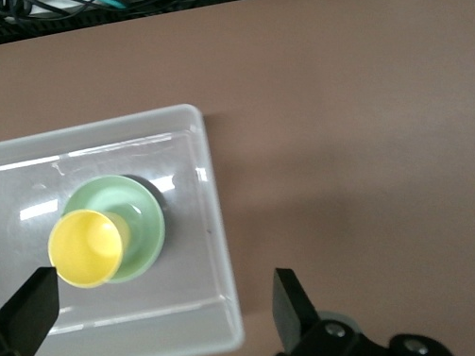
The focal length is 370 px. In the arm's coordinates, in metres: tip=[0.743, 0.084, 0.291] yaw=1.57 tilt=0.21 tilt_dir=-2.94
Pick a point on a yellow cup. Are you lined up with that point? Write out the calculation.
Yellow cup: at (88, 242)
Spot straight below the gripper: (192, 230)
Gap right in the image ≈ -0.118 m
Gap up in the image ≈ -0.009 m
Image right, in the arm's axes = (cos(yaw), sin(yaw)) = (cos(1.57), sin(1.57)) = (0.001, 1.000)
Image up, in the arm's axes = (-sin(yaw), cos(yaw)) = (-1.000, 0.001)
Move = gap right * image right + gap up * image up = -0.118 * (0.001, 1.000) + (-0.009) * (-1.000, 0.001) = (0.009, -0.118) m
Target = tip + move = (0.743, 0.084) + (0.009, -0.118) = (0.752, -0.034) m
Length of the move = sqrt(0.009^2 + (-0.118)^2) = 0.118 m
Lined up (within 0.02 m)? 0.118 >= 0.02, so no
